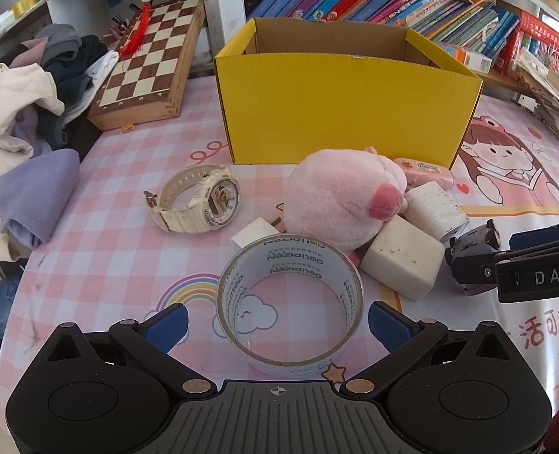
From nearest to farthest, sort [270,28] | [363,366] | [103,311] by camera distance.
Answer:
[363,366]
[103,311]
[270,28]

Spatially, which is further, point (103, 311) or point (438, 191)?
point (438, 191)

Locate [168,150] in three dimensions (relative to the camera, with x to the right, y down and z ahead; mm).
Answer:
(-136, -95, 315)

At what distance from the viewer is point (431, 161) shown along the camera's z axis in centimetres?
26.1

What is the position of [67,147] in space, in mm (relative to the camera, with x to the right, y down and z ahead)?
(-308, -119, 308)

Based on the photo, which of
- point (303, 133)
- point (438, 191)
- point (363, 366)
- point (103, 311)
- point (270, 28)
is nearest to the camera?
point (363, 366)

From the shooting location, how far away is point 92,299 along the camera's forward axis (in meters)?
0.196

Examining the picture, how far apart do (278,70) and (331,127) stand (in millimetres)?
73

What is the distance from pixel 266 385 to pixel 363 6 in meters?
0.618

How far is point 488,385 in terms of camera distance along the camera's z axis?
0.047 meters

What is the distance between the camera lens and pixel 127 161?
12.19 inches

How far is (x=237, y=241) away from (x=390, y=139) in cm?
17.4

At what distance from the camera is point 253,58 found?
19.3 cm

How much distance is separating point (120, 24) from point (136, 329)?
767mm

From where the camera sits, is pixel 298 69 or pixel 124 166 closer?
pixel 298 69

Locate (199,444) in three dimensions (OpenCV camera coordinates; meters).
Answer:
(-0.015, 0.041, 0.039)

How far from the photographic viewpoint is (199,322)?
185mm

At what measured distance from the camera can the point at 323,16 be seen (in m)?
0.435

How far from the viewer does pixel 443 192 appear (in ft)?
0.713

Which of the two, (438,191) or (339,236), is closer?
(339,236)

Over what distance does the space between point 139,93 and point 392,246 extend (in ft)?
1.222

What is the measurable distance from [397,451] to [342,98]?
239 mm

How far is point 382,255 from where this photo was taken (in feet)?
0.584
